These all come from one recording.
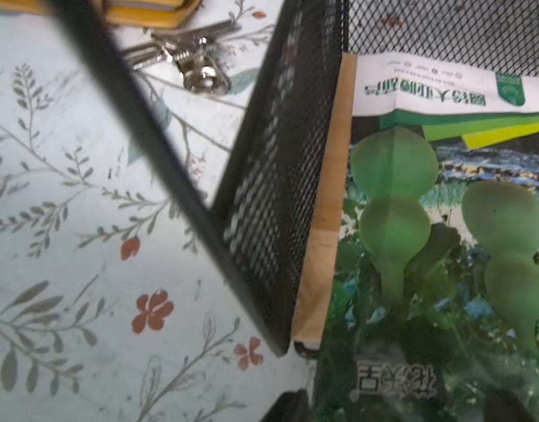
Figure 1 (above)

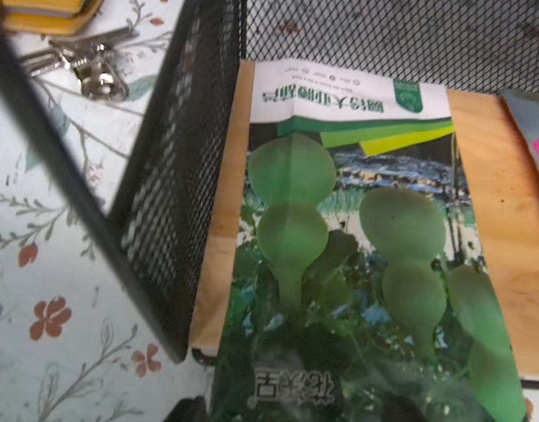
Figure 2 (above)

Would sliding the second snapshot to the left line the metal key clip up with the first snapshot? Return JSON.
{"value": "no"}
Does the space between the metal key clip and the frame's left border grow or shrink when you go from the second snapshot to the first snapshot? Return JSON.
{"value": "grow"}
